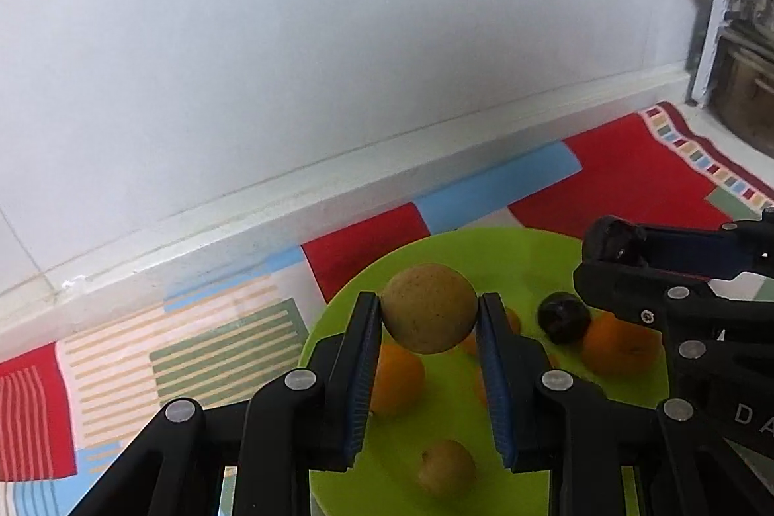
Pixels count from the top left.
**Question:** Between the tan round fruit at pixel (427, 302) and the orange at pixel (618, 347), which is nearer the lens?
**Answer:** tan round fruit

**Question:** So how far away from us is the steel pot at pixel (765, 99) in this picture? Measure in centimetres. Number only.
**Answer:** 34.8

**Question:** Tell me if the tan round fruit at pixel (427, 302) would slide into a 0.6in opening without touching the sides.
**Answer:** No

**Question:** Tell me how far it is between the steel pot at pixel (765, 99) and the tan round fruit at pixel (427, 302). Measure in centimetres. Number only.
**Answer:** 49.2

